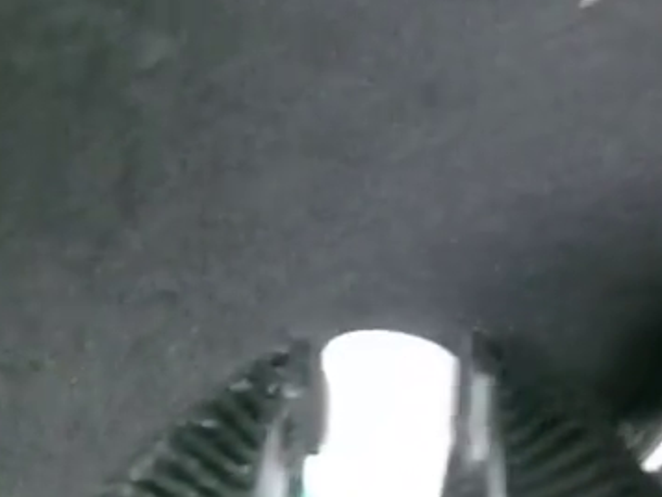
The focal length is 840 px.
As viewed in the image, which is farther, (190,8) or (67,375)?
(67,375)

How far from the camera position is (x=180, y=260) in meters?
0.12

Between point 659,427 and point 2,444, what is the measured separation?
0.11 meters

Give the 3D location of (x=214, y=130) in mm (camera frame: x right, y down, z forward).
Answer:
(-16, -16, 115)

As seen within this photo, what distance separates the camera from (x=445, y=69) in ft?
0.35

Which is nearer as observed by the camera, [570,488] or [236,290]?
[570,488]

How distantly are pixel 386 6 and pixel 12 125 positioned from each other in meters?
0.05

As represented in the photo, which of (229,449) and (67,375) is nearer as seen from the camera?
(229,449)

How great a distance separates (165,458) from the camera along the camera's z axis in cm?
10.5

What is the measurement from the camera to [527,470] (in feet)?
0.33

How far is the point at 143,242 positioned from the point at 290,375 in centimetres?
2.9

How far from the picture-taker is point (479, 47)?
10.6cm

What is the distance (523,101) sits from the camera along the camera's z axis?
0.11 metres

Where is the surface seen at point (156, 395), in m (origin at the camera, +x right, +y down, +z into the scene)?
(-0.028, 0.023, 0.137)

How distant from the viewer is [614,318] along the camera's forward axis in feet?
0.40

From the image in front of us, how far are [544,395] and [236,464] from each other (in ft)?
0.14

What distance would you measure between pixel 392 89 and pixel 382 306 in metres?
0.03

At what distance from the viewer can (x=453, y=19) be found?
0.10m

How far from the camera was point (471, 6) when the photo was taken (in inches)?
4.07

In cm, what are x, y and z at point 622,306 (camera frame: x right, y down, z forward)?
(4.2, 0.9, 12.0)
